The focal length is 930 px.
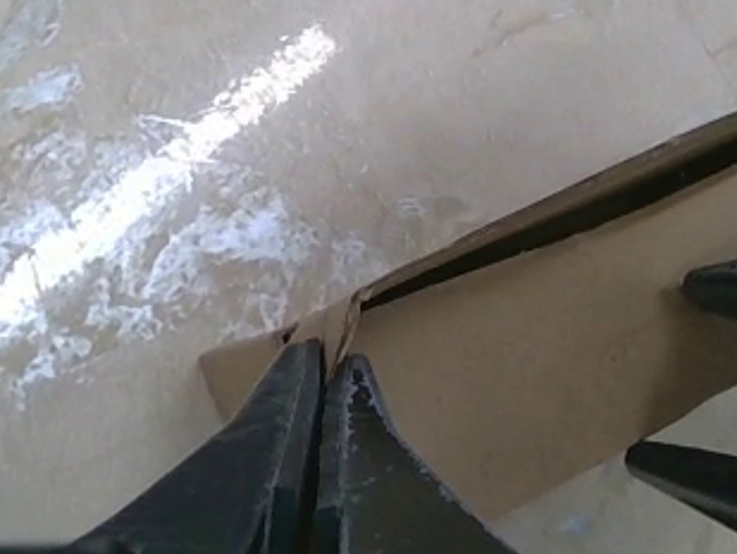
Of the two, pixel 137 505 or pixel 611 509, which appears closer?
pixel 137 505

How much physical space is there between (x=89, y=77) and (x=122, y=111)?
0.043 feet

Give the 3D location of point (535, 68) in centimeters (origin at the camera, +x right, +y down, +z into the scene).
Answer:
(5.6, -7.0, 30.7)

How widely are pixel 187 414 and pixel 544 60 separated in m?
0.163

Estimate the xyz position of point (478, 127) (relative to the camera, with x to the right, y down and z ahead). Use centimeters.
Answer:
(3.5, -4.8, 29.8)

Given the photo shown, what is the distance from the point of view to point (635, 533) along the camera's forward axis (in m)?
0.299

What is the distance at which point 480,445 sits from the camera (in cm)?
18.9

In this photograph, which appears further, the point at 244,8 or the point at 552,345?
the point at 244,8

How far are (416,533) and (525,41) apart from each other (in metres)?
0.254

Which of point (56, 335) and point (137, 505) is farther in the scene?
point (56, 335)

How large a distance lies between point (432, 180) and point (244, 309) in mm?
72

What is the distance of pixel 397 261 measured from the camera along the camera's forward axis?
0.931 ft

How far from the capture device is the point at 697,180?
0.760ft

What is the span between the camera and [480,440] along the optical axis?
18.9 centimetres

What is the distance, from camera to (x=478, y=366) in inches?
7.57

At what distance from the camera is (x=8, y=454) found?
0.799ft

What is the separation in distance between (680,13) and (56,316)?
0.237 meters

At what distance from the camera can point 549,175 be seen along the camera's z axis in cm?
30.4

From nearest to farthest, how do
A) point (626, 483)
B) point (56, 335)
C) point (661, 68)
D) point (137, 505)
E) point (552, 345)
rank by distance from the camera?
point (137, 505), point (552, 345), point (56, 335), point (626, 483), point (661, 68)

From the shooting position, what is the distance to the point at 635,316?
20.8 centimetres

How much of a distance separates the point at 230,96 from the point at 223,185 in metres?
0.027

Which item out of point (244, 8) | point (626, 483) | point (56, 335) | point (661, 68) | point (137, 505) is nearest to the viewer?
point (137, 505)

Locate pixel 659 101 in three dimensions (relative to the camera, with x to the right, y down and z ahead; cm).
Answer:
(10.2, -6.2, 32.2)
